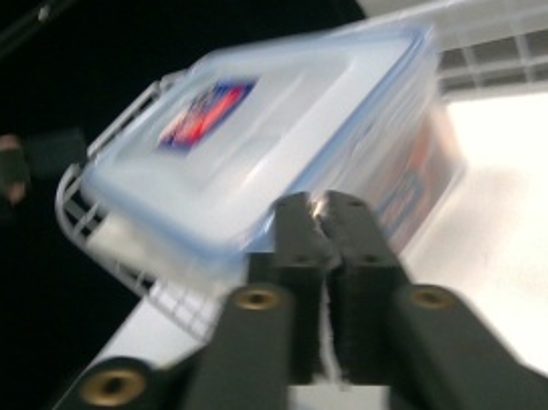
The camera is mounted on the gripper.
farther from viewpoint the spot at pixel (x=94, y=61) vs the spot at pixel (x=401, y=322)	The spot at pixel (x=94, y=61).
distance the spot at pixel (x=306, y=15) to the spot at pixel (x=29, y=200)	106.9 cm.
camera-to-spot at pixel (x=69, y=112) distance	110.0 cm.
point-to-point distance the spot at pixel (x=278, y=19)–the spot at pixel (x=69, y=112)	75.1 cm.
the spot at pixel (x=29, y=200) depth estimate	98.7 cm.
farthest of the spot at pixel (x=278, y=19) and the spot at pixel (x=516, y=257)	The spot at pixel (x=278, y=19).
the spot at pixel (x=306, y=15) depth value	151.9 cm.
